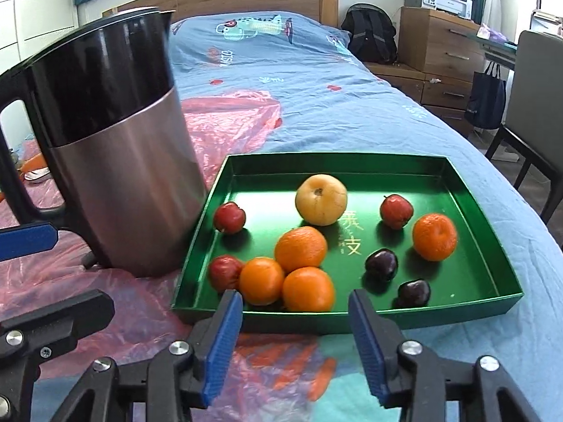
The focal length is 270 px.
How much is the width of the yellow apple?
Somewhere near 5 cm.
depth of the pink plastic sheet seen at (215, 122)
Looks like 47 cm.
